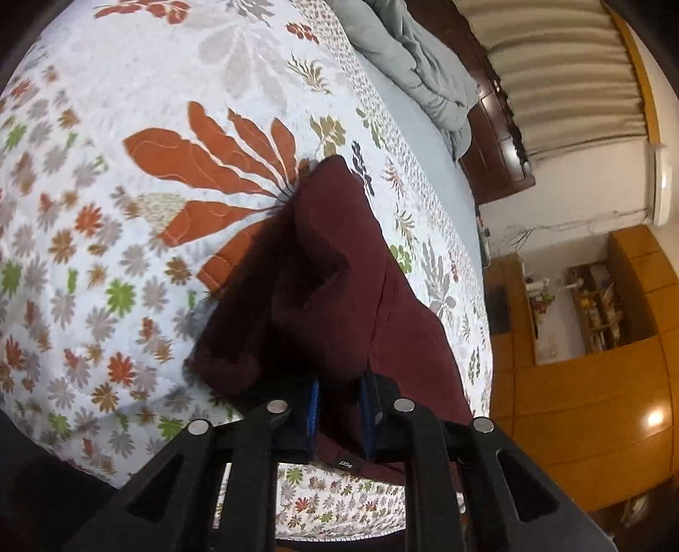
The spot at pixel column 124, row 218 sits 8.1 centimeters from the camera.
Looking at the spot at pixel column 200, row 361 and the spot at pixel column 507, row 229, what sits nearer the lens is the spot at pixel column 200, row 361.
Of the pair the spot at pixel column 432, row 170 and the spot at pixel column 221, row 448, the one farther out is the spot at pixel column 432, row 170.
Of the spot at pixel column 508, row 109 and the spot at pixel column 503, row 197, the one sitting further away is the spot at pixel column 503, row 197.
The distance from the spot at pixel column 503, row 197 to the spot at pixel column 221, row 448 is 233.3 centimeters.
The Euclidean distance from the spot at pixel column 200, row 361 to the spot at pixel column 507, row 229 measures 263.8 centimeters.
